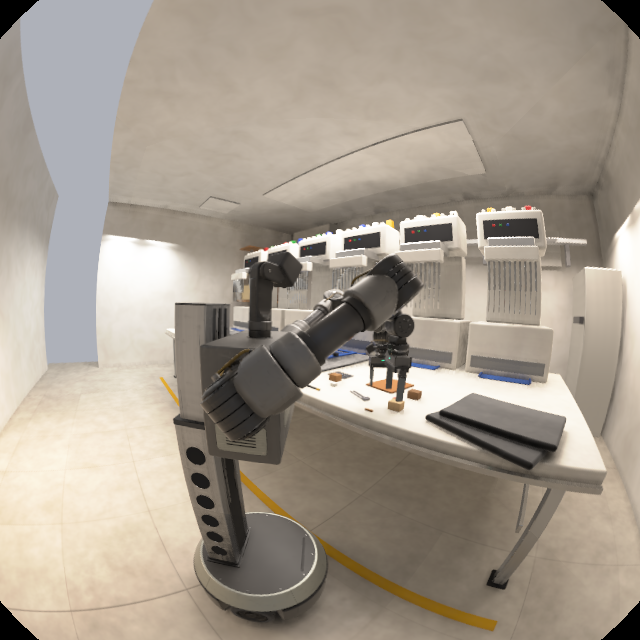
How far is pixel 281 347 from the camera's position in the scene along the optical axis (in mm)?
401

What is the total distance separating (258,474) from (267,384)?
162.8cm

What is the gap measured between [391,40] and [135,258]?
4.892 metres

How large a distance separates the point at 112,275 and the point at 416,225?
481.0cm

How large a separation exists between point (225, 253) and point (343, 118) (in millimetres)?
3978

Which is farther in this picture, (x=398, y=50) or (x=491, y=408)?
(x=398, y=50)

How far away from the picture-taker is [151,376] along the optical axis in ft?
11.401

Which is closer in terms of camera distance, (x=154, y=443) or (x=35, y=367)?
(x=154, y=443)

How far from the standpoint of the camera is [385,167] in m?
2.771

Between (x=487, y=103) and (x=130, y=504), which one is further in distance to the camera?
(x=487, y=103)

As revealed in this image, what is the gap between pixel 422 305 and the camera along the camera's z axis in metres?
2.298

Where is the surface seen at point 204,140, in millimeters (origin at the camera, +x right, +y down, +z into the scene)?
(-1294, -2011, 2181)

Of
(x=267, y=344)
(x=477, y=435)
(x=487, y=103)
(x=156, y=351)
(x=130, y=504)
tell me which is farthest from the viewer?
(x=156, y=351)

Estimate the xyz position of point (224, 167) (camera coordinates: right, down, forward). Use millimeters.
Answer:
(-1282, -2046, 2863)

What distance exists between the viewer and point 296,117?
1.932m

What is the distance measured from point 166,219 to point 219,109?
3.189m

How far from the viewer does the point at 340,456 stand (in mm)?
1907

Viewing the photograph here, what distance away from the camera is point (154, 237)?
401.8cm

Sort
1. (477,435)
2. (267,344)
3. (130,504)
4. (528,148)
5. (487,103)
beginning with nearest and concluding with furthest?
(267,344)
(477,435)
(130,504)
(487,103)
(528,148)

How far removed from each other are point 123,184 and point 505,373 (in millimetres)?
5218

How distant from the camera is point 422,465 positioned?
5.617ft

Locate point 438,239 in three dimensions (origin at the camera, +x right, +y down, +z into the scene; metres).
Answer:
(0.996, -0.676, 1.929)

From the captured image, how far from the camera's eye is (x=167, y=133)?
1.905 metres
